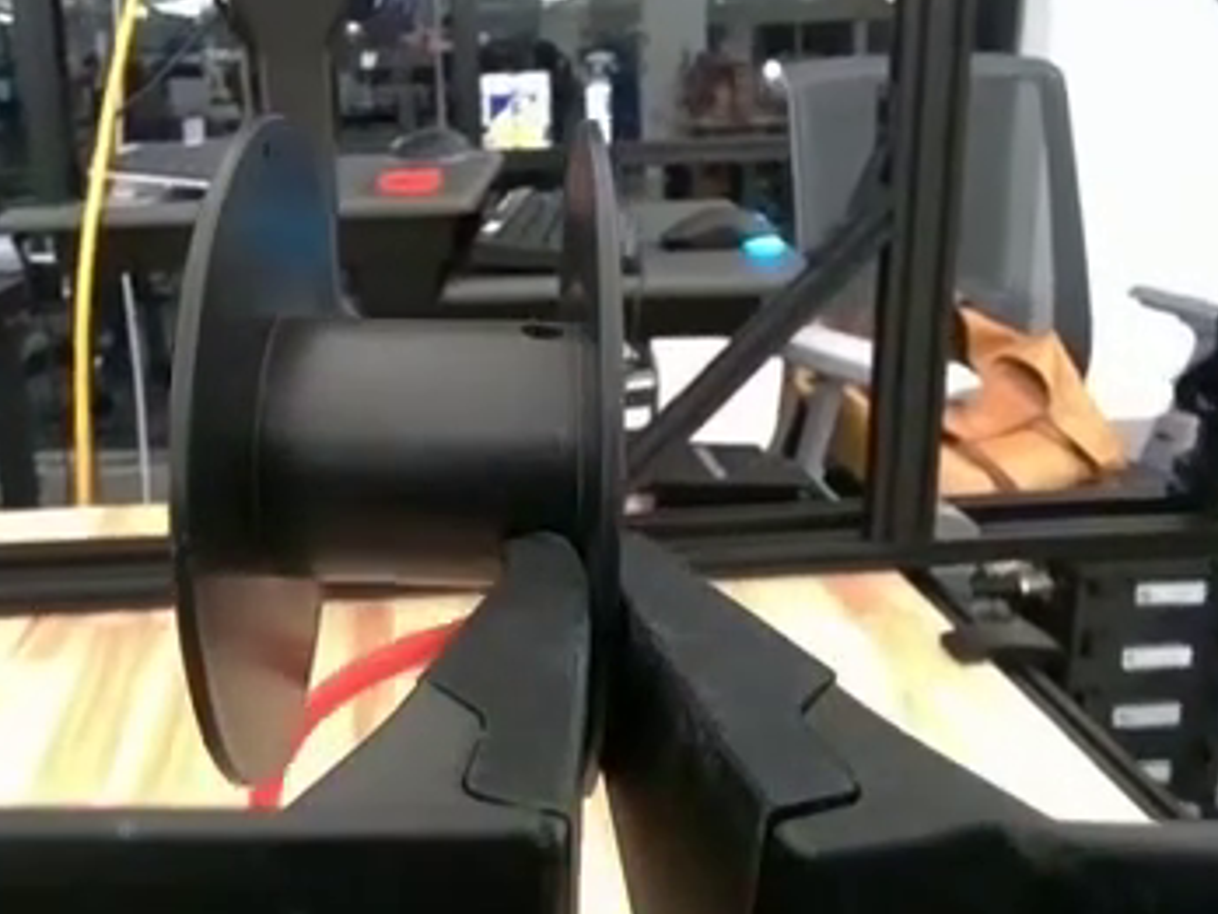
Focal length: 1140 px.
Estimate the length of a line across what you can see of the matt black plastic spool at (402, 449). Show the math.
Physical size ≈ 4.1 cm
Opposite edges: (173, 449), (621, 449)
Apparent size = 621 - 173 = 448 px
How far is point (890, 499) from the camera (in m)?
0.70
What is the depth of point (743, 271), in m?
1.09
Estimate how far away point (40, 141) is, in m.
1.16
